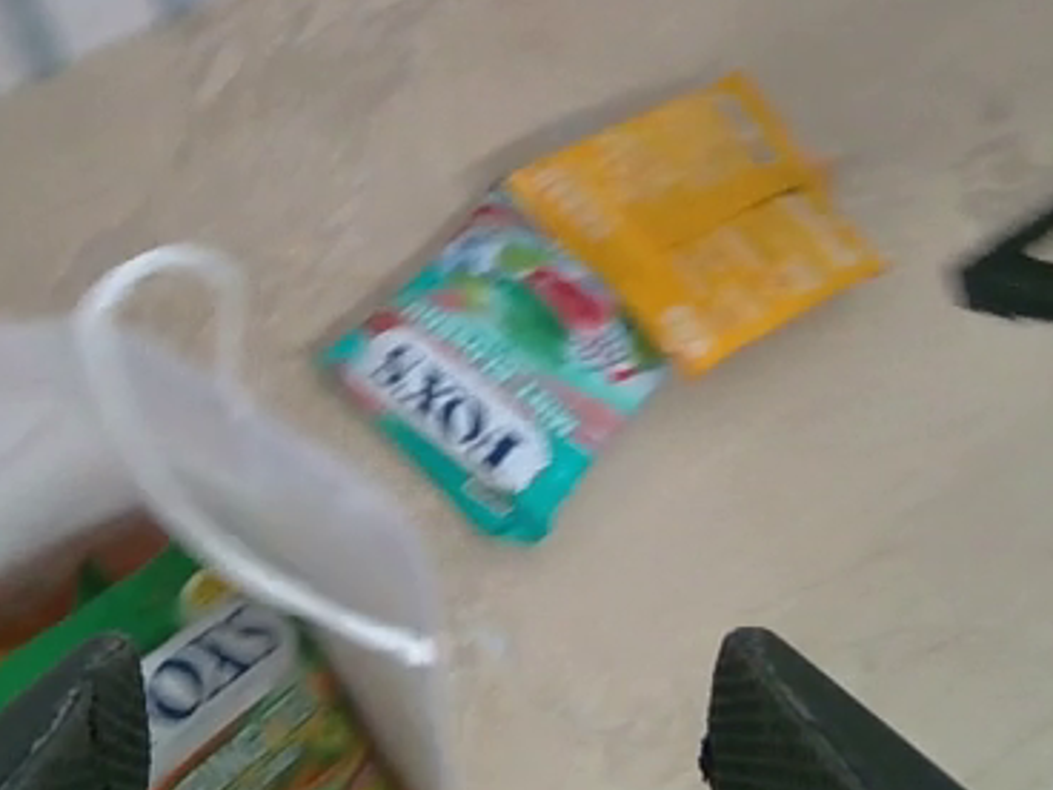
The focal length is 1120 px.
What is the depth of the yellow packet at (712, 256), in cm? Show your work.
Real span ~ 12.7 cm
Opposite edges: (633, 117), (758, 336)
Span in pixels = sqrt((758 - 633)**2 + (336 - 117)**2) = 252 px
Depth = focal length * real span / span in pixels = 1120 * 12.7 / 252 = 56.4 cm
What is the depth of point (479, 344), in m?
0.515
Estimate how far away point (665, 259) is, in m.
0.526
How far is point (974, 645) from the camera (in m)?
0.481
